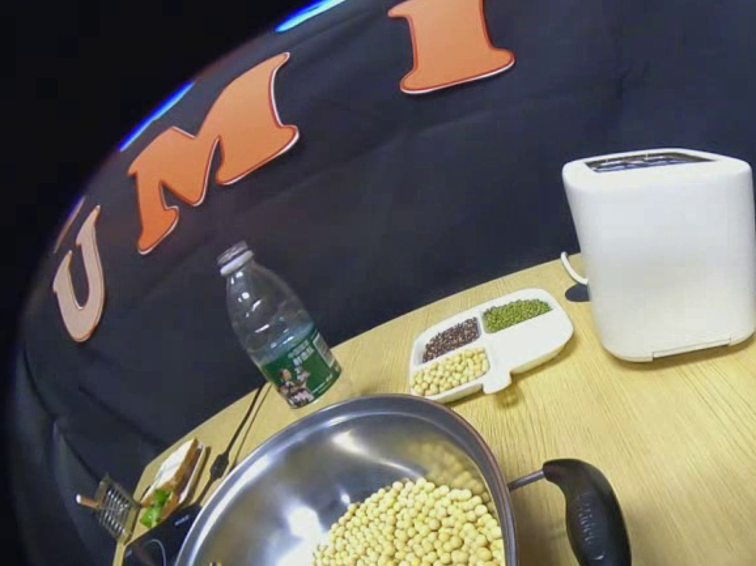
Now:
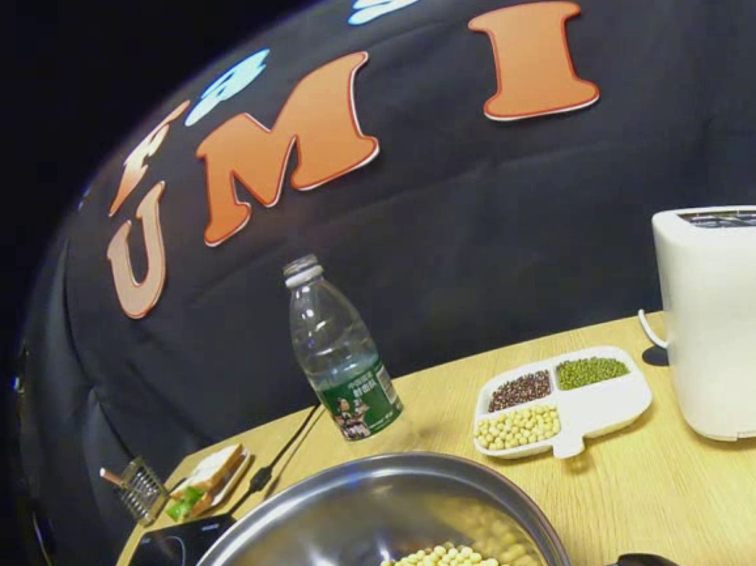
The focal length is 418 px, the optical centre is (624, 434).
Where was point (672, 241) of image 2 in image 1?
[578, 187]
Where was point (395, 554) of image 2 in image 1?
[358, 497]
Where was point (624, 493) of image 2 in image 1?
[552, 419]
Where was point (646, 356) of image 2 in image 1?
[569, 294]
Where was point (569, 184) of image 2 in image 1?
[485, 143]
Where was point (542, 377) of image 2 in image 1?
[470, 324]
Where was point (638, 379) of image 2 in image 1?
[560, 315]
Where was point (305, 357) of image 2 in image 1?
[245, 337]
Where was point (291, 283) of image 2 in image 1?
[225, 271]
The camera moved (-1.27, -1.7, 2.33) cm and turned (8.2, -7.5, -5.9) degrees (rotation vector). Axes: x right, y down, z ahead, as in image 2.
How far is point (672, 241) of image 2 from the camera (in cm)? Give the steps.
In image 1: (578, 187)
Lens distortion: too large to triangulate
Depth ≈ 21.5 cm
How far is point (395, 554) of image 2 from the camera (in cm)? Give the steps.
In image 1: (358, 497)
Lens distortion: too large to triangulate
Depth ≈ 22.8 cm
